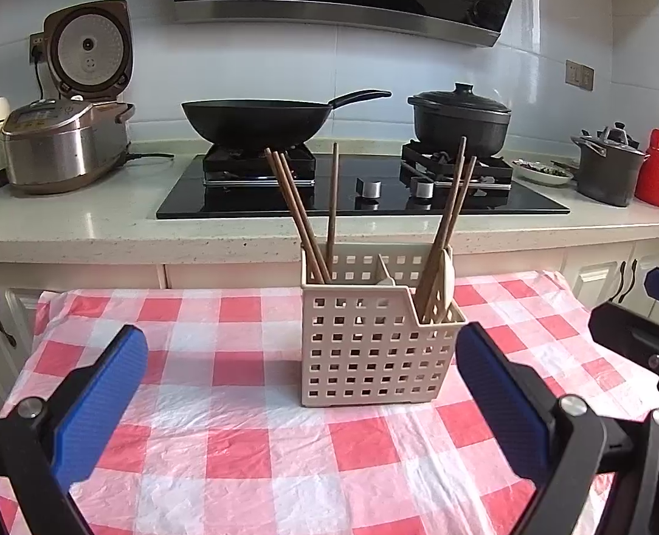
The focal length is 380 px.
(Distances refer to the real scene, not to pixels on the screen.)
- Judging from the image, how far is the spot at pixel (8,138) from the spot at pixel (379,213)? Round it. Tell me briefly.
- roughly 29in
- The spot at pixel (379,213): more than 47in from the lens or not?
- no
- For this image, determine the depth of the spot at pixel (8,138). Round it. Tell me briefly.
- About 20in from the camera.
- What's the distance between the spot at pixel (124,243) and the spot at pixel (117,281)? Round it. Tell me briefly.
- Roughly 3in.
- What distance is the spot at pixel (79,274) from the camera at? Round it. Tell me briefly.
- About 19in from the camera.
